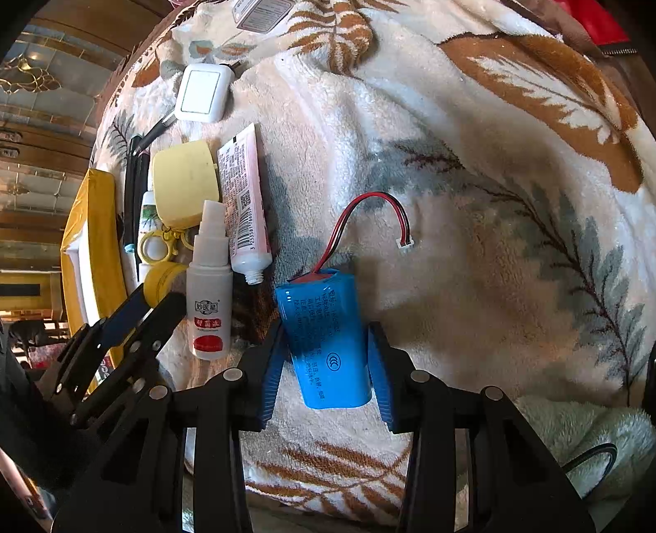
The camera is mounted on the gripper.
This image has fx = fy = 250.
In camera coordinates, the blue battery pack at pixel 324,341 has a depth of 107 mm.
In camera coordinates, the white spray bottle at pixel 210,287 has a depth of 133 mm.
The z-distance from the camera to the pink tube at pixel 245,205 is 140 mm.
